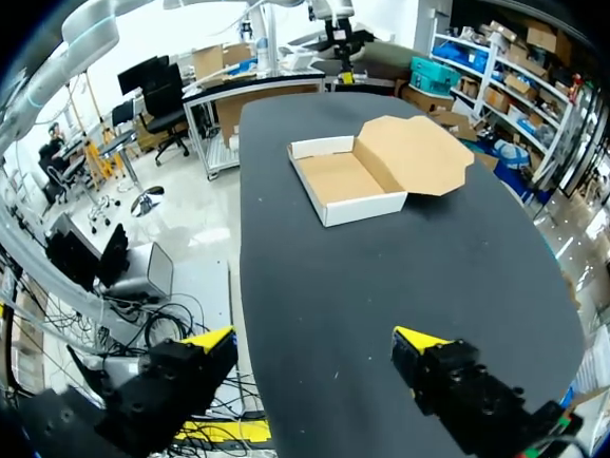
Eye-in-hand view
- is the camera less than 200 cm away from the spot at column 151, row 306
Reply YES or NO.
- YES
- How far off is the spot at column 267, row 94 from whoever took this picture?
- The spot at column 267, row 94 sits 142 cm from the camera.
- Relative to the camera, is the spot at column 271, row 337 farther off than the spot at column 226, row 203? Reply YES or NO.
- NO
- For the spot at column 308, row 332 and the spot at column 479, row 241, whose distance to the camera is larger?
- Seen from the camera, of the spot at column 308, row 332 and the spot at column 479, row 241 the further one is the spot at column 479, row 241.
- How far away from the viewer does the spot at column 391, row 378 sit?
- The camera depth at the spot at column 391, row 378 is 19 cm.
